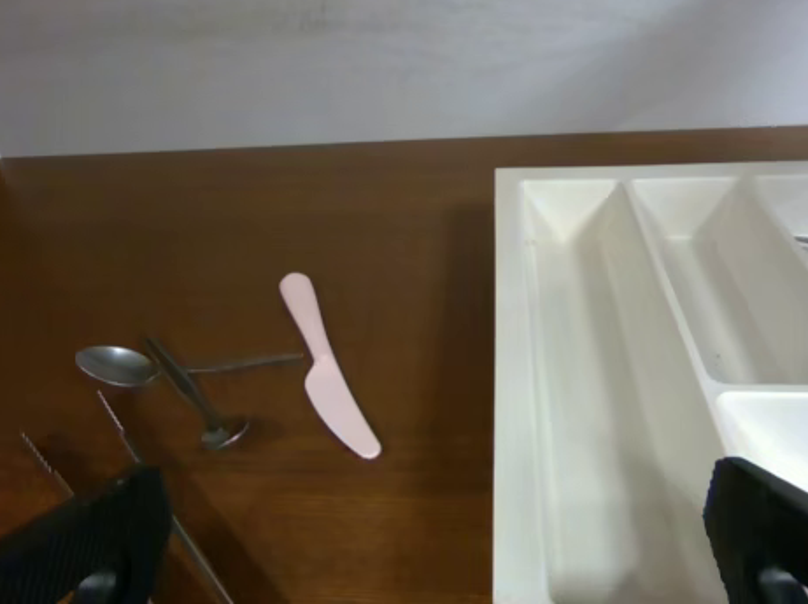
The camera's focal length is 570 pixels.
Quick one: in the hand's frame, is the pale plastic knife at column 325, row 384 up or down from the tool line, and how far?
12.0 centimeters down.
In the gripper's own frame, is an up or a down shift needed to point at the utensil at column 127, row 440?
Down.
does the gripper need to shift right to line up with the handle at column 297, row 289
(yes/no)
No.
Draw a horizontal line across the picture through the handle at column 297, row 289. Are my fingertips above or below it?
Below.
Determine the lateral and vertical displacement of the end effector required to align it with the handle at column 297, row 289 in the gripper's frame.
10.3 centimeters left, 10.5 centimeters down.
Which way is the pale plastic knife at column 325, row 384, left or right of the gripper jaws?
Left.
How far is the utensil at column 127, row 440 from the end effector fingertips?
27.2 centimeters.
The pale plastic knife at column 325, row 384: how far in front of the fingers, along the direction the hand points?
19.9 centimeters.
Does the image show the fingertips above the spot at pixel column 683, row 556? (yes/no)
Yes.
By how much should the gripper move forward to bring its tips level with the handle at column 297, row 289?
29.1 centimeters.
